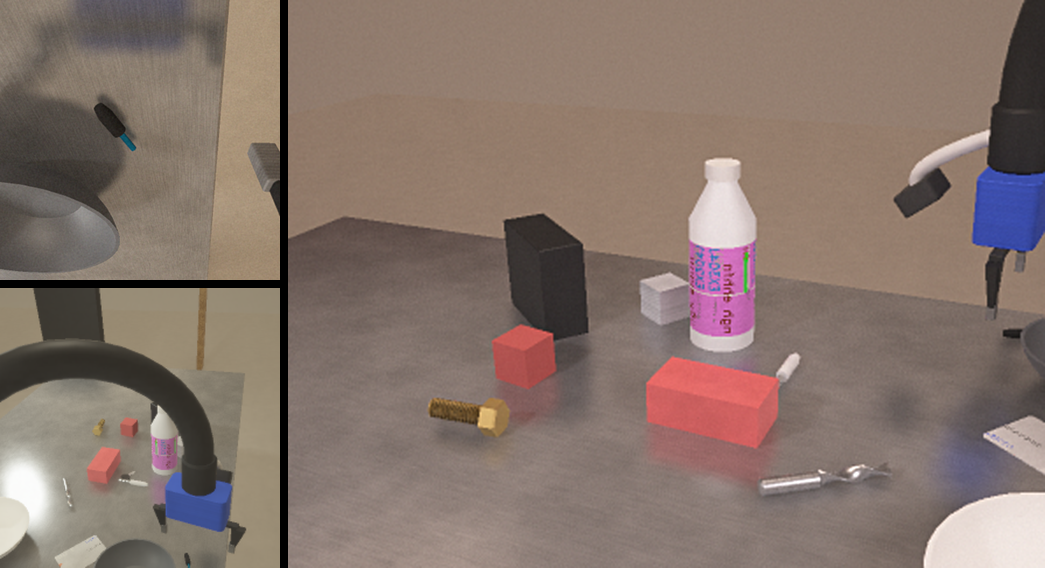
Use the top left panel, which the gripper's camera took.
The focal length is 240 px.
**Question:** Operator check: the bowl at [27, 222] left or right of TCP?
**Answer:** left

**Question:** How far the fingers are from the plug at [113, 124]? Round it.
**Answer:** 3 centimeters

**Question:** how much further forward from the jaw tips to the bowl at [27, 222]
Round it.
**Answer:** 3 centimeters

